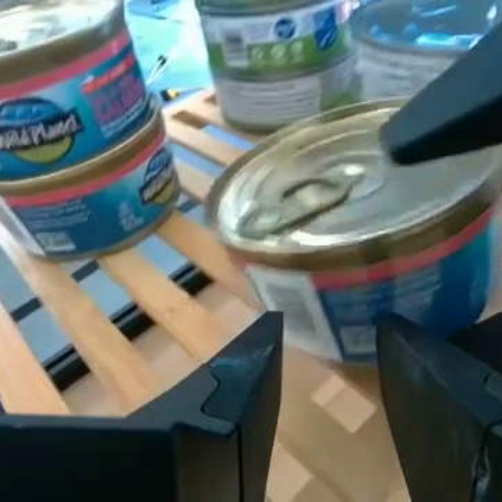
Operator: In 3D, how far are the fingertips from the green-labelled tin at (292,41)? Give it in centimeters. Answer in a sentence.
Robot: Distance from the claw tips to the green-labelled tin at (292,41) is estimated at 16 centimeters.
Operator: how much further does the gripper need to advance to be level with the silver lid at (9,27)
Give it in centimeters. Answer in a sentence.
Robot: The remaining forward travel before the fingers are even with the silver lid at (9,27) is 9 centimeters.
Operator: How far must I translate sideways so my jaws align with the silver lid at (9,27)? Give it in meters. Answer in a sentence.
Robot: Measured sideways from the fingers, the position of the silver lid at (9,27) is 0.11 meters to the left.
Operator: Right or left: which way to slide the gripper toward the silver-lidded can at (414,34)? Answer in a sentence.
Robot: The silver-lidded can at (414,34) is positioned to the gripper's right.
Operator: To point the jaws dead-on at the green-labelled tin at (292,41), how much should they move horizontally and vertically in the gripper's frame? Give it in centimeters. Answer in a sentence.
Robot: The gripper should go 1 centimeter to the left and 8 centimeters up.
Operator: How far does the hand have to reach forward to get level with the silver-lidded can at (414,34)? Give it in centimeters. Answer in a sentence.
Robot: To be level with the silver-lidded can at (414,34), the gripper must still advance 8 centimeters.
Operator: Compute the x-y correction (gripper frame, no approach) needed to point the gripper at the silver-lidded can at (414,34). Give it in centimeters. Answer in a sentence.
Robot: It's 4 centimeters to the right and 8 centimeters up in the gripper's frame.
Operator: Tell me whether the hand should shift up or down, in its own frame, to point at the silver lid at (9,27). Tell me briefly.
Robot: Go up.
